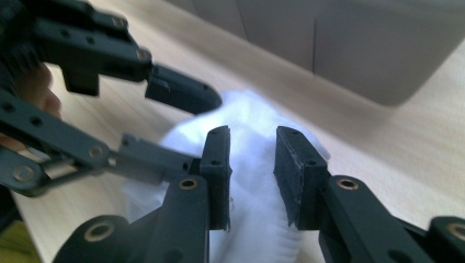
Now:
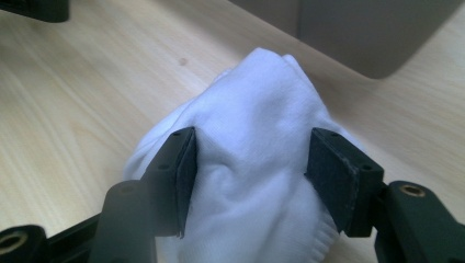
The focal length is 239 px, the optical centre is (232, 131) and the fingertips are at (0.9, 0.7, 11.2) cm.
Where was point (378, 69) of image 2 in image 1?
[391, 97]
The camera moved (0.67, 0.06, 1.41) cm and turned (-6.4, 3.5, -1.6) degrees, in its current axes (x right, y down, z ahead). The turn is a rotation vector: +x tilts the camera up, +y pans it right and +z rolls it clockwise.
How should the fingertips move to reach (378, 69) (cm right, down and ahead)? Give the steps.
In image 1: (391, 97)
Lens distortion: small
With the camera's turn undone = (391, 97) rotated by (6.4, -3.5, 1.6) degrees = (375, 75)
Disparity in y = 75 - 69 = 6 px, too small to triangulate
Depth by eye ≈ 12.0 cm
Right of the camera = (x - centre x) * depth / focal length = (378 - 232) * 12.0 / 239 = 7.3 cm
Down from the camera = (y - centre y) * depth / focal length = (69 - 131) * 12.0 / 239 = -3.1 cm
From the fingertips = (right, down, depth) - fingertips = (7.3, -3.1, 12.0) - (0.9, 0.7, 11.2) = (6.4, -3.8, 0.8) cm
Between the fingers? no
